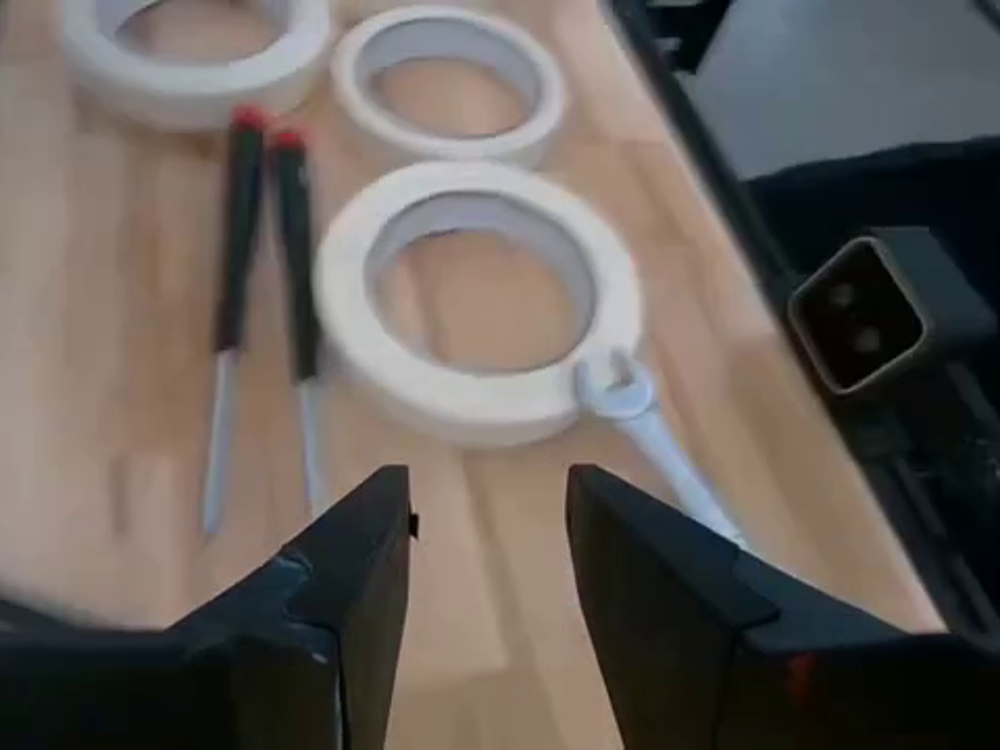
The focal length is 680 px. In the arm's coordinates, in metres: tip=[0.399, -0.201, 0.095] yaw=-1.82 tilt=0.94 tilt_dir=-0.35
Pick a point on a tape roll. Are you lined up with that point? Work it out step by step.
Tape roll: pixel (480, 303)
Going straight down, the gripper lands at: (426, 636)
Offset right in the picture ≈ 0.019 m
Offset up in the picture ≈ 0.117 m
Picture right, in the arm's axes = (cos(yaw), sin(yaw)) = (cos(-1.82), sin(-1.82)) = (-0.247, -0.969)
Picture up, in the arm's axes = (-sin(yaw), cos(yaw)) = (0.969, -0.247)
Move = offset right · picture right + offset up · picture up = 0.019 · (-0.247, -0.969) + 0.117 · (0.969, -0.247) = (0.109, -0.047) m
New position = tip + move = (0.399, -0.201) + (0.109, -0.047) = (0.508, -0.248) m
Length of the move = √(0.109² + (-0.047)²) = 0.119 m
Lined up (within 0.02 m)? 0.119 ≥ 0.02, so no
